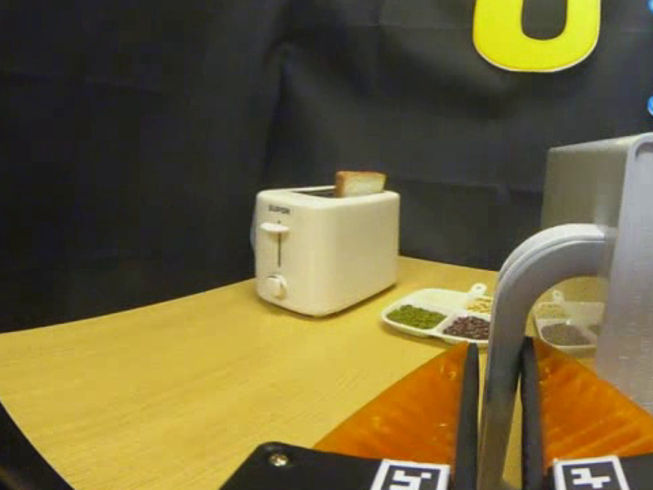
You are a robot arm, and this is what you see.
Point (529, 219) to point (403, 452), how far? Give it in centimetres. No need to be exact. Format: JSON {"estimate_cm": 81}
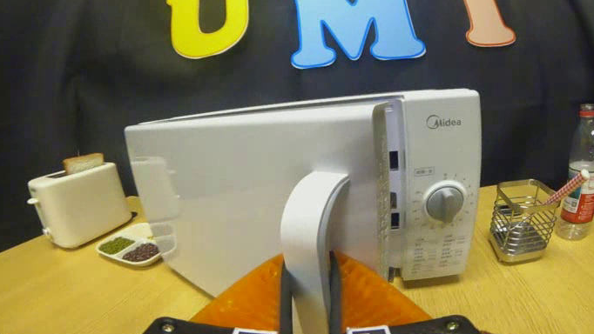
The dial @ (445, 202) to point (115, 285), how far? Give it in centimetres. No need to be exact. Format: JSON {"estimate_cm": 45}
